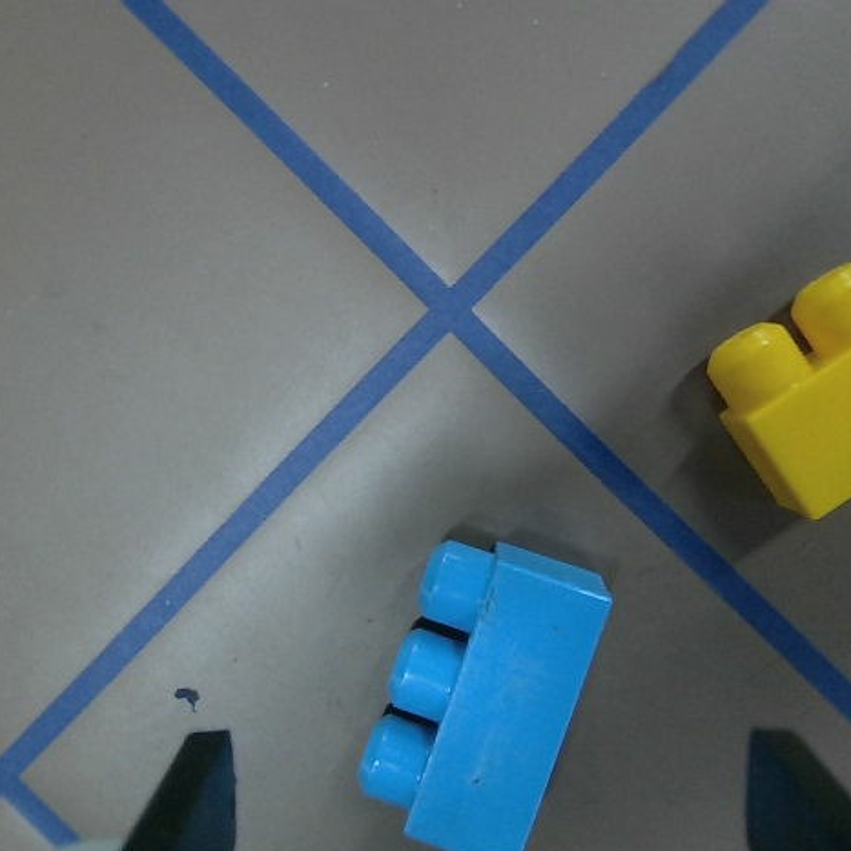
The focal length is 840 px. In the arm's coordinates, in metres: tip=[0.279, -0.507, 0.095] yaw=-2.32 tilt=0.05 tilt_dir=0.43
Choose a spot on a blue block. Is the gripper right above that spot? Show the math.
Blue block: pixel (492, 697)
Going straight down, the gripper lands at: (488, 596)
Offset right in the picture ≈ 0.000 m
Offset up in the picture ≈ -0.032 m
Picture right, in the arm's axes = (cos(yaw), sin(yaw)) = (cos(-2.32), sin(-2.32)) = (-0.681, -0.732)
Picture up, in the arm's axes = (-sin(yaw), cos(yaw)) = (0.732, -0.681)
Move = offset right × picture right + offset up × picture up = 0.000 × (-0.681, -0.732) + (-0.032) × (0.732, -0.681) = (-0.023, 0.022) m
Goal = tip + move = (0.279, -0.507) + (-0.023, 0.022) = (0.256, -0.485) m
Length of the move = √((-0.023)² + 0.022²) = 0.032 m
Lined up (within 0.02 m)? 0.032 ≥ 0.02, so no
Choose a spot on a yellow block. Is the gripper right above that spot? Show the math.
Yellow block: pixel (830, 420)
Going straight down, the gripper lands at: (488, 596)
Offset right in the picture ≈ 0.100 m
Offset up in the picture ≈ 0.052 m
Picture right, in the arm's axes = (cos(yaw), sin(yaw)) = (cos(-2.32), sin(-2.32)) = (-0.681, -0.732)
Picture up, in the arm's axes = (-sin(yaw), cos(yaw)) = (0.732, -0.681)
Move = offset right × picture right + offset up × picture up = 0.100 × (-0.681, -0.732) + 0.052 × (0.732, -0.681) = (-0.030, -0.109) m
Goal = tip + move = (0.279, -0.507) + (-0.030, -0.109) = (0.249, -0.616) m
Length of the move = √((-0.030)² + (-0.109)²) = 0.113 m
Lined up (within 0.02 m)? 0.113 ≥ 0.02, so no
